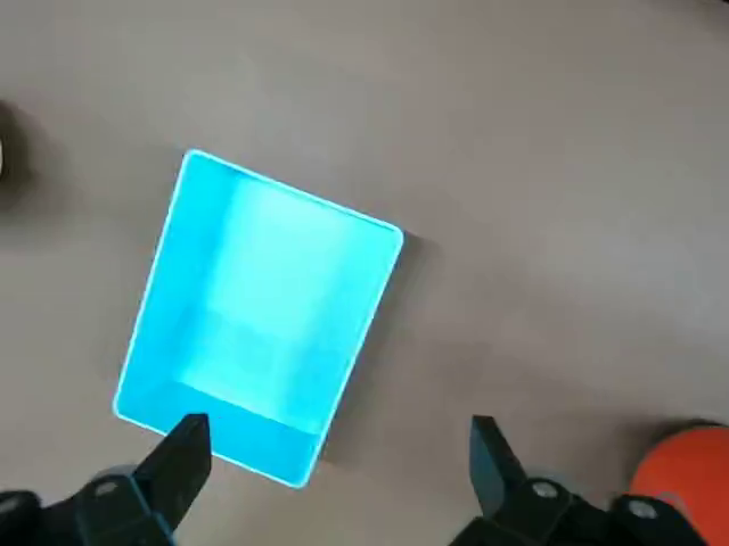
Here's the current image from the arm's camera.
Judge whether the orange bin @ (691, 481) lies more than 0.8 metres away from the camera. (Y/N)
N.
Pixel (70, 81) is how far from the camera? No need to be exact.
About 0.55 metres.
Give the depth of pixel (193, 477) relative to the camera. No need to be exact.
About 0.13 metres.
Please tell me the depth of pixel (340, 22) as seen from the camera. No need to be exact.
About 0.51 metres.
Work out how far pixel (515, 94) is from the camera's viewpoint. No need to be exact.
About 0.51 metres.
Is pixel (545, 81) in excess of 1 metre from the lens? (Y/N)
N.
